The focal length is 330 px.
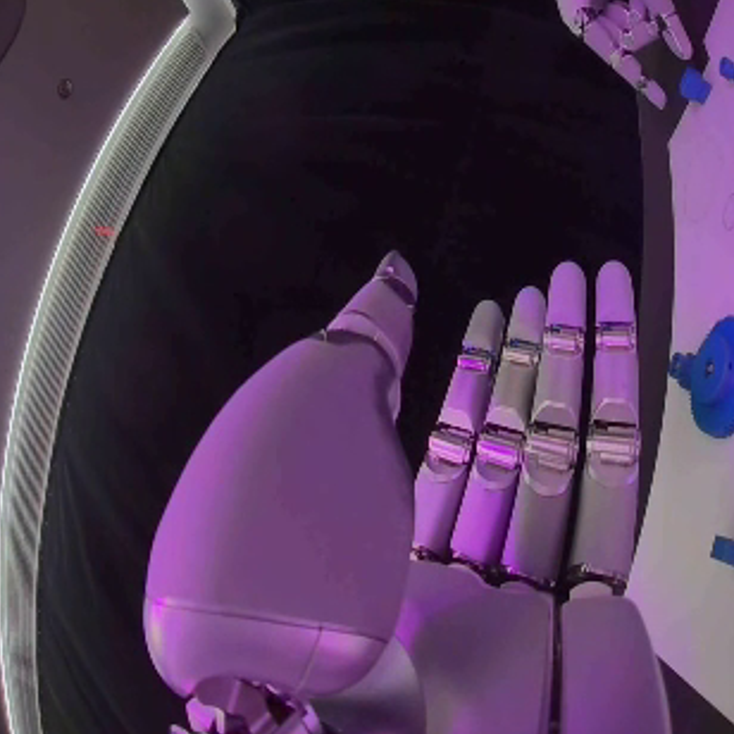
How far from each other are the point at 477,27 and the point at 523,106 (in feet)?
1.135

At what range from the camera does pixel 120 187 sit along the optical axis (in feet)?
3.262

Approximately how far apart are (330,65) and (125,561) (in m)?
1.328

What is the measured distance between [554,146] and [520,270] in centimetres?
28.5

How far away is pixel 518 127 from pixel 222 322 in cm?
79.2

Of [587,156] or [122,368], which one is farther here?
[122,368]

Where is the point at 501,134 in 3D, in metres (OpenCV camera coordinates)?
(0.305, -0.429, 0.635)

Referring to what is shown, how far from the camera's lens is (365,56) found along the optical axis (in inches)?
33.06

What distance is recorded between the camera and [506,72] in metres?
0.675

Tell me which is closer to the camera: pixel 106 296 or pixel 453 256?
pixel 453 256

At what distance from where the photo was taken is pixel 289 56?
0.970 metres

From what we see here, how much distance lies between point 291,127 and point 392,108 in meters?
0.300

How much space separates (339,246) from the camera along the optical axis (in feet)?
2.255

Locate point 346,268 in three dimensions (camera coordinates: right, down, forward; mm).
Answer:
(-43, -166, 669)

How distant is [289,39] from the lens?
101.0cm

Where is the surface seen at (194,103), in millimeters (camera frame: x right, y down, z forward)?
(-746, -897, 1106)

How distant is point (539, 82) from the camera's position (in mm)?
639

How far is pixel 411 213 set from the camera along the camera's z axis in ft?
2.145

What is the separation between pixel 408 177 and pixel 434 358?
0.347 meters

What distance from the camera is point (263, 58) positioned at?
1.027 meters

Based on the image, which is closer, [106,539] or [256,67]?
[106,539]
